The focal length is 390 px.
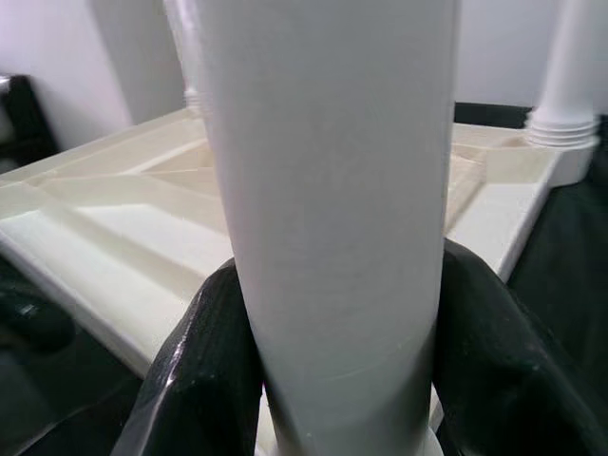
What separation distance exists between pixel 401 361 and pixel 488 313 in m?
0.016

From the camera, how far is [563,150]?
0.369m

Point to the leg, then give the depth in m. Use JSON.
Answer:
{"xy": [332, 190], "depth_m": 0.052}

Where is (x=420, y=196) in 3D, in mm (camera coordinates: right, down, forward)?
(17, -4, 56)

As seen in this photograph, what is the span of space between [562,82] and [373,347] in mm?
428

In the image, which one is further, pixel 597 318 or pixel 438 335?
pixel 597 318

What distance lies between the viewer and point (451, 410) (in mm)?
64

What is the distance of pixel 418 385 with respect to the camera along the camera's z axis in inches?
2.67

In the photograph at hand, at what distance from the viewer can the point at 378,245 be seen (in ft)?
0.179

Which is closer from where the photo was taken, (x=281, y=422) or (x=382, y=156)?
(x=382, y=156)

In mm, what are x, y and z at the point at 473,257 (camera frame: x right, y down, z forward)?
(31, 6, 71)

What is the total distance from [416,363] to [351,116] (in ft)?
0.140

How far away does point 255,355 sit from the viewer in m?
0.066

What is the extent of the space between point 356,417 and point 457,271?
30 millimetres

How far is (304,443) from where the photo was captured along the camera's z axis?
0.071 meters

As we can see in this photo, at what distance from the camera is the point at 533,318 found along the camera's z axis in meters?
0.061

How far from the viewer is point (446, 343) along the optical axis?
2.52 inches
